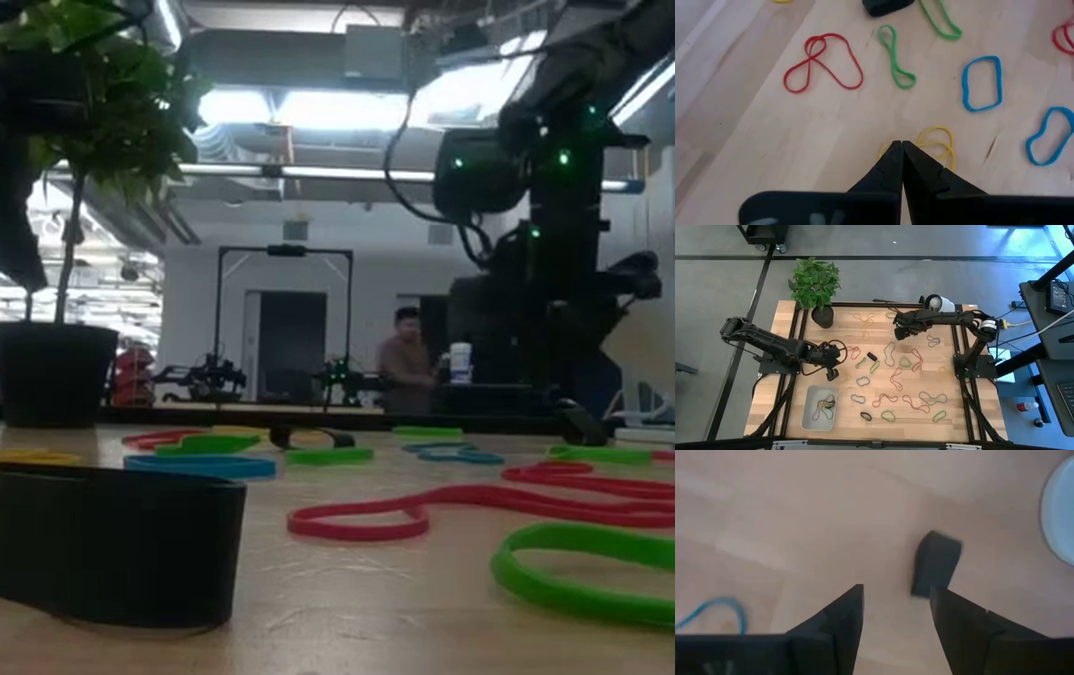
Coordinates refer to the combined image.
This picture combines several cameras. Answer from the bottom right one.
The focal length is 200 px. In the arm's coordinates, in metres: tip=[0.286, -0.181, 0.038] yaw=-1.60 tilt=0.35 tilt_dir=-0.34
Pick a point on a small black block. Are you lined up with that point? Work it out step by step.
Small black block: at (935, 565)
Going straight down, the gripper lands at: (879, 583)
Offset right in the picture ≈ 0.041 m
Offset up in the picture ≈ 0.015 m
Picture right, in the arm's axes = (cos(yaw), sin(yaw)) = (cos(-1.60), sin(-1.60)) = (-0.029, -1.000)
Picture up, in the arm's axes = (-sin(yaw), cos(yaw)) = (1.000, -0.029)
Move = offset right * picture right + offset up * picture up = 0.041 * (-0.029, -1.000) + 0.015 * (1.000, -0.029) = (0.014, -0.041) m
New position = tip + move = (0.286, -0.181) + (0.014, -0.041) = (0.300, -0.222) m
Length of the move = sqrt(0.014^2 + (-0.041)^2) = 0.043 m
Lined up (within 0.02 m)? 0.043 >= 0.02, so no
